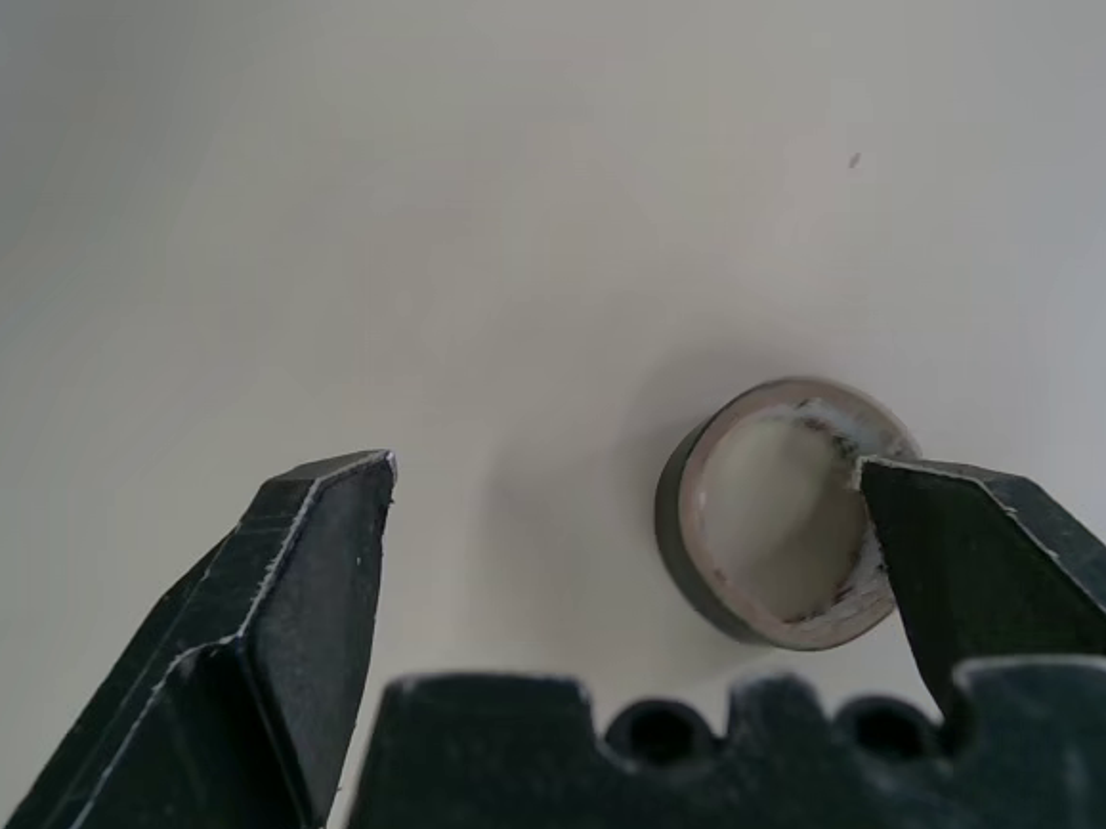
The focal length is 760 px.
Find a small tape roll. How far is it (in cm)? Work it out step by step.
Location: (763, 530)
Opposite edges: (761, 642), (800, 379)
Size in the image = √((800 - 761)² + (642 - 379)²) = 266 px
Physical size ≈ 4.7 cm
Distance from the camera = focal length × physical size / size in the image = 760 × 4.7 / 266 = 13.4 cm
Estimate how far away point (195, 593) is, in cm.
6.2
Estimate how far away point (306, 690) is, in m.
0.067
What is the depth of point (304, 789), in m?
0.066
